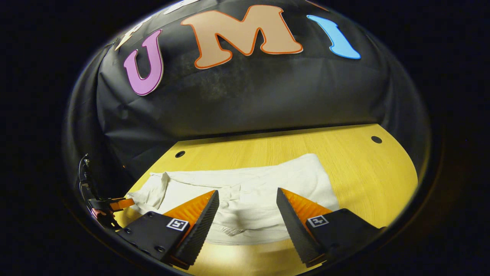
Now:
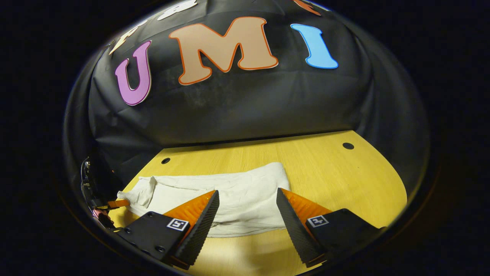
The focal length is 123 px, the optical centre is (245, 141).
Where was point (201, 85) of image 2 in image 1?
[220, 69]
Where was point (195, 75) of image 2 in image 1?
[213, 58]
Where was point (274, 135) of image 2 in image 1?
[301, 126]
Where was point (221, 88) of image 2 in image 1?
[242, 72]
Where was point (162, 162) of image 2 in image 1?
[176, 156]
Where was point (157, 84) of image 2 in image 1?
[170, 71]
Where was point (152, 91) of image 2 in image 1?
[165, 78]
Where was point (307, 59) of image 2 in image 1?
[331, 48]
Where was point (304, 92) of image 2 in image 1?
[331, 80]
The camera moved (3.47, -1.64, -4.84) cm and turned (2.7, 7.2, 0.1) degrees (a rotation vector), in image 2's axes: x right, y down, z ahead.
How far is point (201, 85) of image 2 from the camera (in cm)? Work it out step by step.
Same point in image 1: (220, 69)
Lens distortion: too large to triangulate
Depth by eye ~ 34.8 cm
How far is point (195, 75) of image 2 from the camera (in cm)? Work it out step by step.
Same point in image 1: (213, 58)
Lens distortion: too large to triangulate
Depth by eye ~ 32.0 cm
